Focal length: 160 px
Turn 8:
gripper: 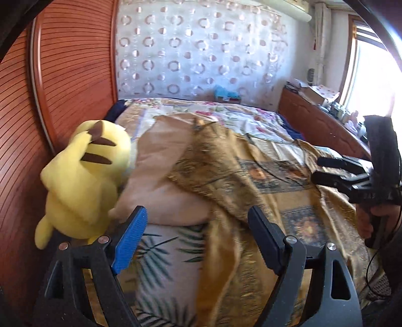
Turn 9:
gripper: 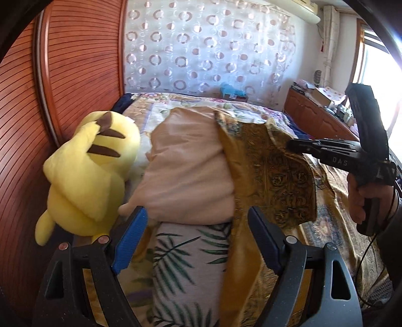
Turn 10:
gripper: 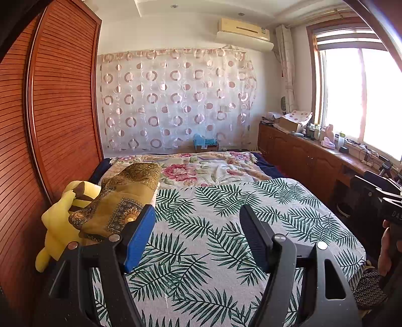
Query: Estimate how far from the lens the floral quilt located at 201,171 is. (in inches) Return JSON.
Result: {"value_in": 45.1}
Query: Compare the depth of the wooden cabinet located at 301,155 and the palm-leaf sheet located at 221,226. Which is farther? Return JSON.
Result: {"value": "wooden cabinet"}
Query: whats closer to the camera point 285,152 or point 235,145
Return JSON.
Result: {"value": "point 285,152"}
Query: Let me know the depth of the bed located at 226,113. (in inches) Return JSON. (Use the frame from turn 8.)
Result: {"value_in": 43.4}
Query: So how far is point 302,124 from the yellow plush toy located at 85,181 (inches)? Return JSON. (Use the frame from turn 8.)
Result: {"value_in": 79.7}
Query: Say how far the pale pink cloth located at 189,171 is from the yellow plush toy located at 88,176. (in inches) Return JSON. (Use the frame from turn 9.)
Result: {"value_in": 8.1}
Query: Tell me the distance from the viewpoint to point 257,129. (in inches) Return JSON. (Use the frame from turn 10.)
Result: {"value_in": 84.2}
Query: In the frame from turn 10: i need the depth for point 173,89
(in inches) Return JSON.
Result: {"value_in": 69.0}
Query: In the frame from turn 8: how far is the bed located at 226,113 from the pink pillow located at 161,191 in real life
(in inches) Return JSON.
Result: {"value_in": 41.2}
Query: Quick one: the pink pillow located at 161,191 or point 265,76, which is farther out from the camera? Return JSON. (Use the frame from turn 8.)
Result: {"value": "point 265,76"}
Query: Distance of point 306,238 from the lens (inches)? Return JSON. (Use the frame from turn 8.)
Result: {"value_in": 7.1}
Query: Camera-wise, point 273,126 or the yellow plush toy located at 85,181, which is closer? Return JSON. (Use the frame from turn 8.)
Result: {"value": "yellow plush toy located at 85,181"}
